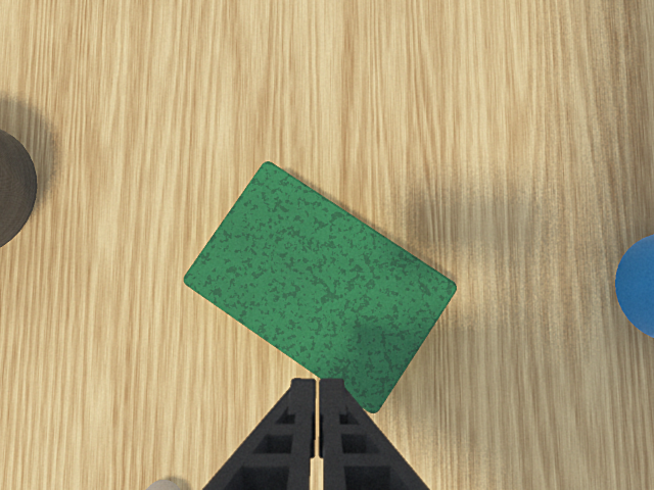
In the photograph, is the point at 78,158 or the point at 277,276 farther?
the point at 78,158

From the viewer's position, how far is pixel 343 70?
0.744ft

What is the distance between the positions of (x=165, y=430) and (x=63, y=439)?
4.8cm

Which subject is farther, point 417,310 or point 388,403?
point 388,403

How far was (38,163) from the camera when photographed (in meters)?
0.23

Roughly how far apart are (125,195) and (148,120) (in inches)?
1.55

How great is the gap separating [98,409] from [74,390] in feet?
0.05

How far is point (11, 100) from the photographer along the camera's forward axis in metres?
0.23

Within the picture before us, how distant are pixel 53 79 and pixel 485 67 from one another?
0.22 m

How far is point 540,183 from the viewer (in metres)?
0.22

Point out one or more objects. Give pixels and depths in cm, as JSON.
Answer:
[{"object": "sponge", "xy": [320, 285], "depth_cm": 19.0}]

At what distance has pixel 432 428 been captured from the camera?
0.682 feet

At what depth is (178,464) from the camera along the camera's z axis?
0.21 m

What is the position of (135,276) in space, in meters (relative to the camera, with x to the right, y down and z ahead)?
(-0.093, 0.015, 0.219)

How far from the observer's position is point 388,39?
0.747 feet

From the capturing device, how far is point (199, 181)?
0.22 meters

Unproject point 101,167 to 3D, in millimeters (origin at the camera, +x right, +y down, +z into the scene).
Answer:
(-112, -38, 225)
